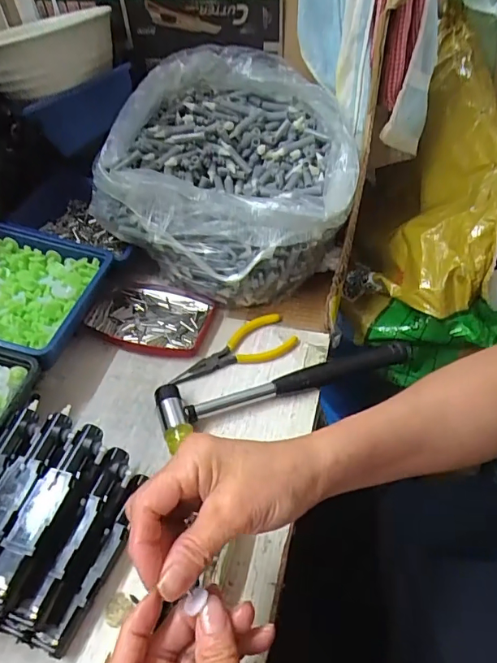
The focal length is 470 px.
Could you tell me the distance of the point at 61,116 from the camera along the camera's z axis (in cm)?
53.8

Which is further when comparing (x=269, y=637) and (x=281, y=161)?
(x=281, y=161)

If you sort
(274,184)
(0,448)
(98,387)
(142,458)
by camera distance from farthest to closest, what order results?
(274,184) > (98,387) > (142,458) > (0,448)

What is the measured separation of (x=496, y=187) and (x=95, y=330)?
1.389ft

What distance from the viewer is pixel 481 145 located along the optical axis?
507 mm

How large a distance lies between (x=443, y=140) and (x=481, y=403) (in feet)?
1.14

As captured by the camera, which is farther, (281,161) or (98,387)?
(281,161)

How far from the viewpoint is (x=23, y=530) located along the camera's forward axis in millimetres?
296

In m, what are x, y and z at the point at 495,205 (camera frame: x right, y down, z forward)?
(0.221, -0.113, 0.423)

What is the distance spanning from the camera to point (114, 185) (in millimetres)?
457

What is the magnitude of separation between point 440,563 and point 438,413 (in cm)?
12.4

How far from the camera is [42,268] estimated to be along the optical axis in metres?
0.49

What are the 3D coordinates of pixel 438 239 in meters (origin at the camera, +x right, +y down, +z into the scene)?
(0.187, -0.091, 0.467)

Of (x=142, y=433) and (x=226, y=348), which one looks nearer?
(x=142, y=433)

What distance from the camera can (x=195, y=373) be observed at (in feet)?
1.45

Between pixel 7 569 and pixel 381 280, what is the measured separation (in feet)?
1.37

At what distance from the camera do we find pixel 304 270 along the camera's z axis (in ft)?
1.59

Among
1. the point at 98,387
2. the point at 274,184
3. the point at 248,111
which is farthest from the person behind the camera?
the point at 248,111

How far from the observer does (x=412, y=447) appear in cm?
29.8

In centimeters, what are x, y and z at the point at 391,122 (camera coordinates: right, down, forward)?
(14.8, -21.8, 49.2)

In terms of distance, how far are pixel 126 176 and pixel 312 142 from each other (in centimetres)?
20.9

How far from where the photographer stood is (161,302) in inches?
20.20

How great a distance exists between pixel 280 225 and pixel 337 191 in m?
0.07
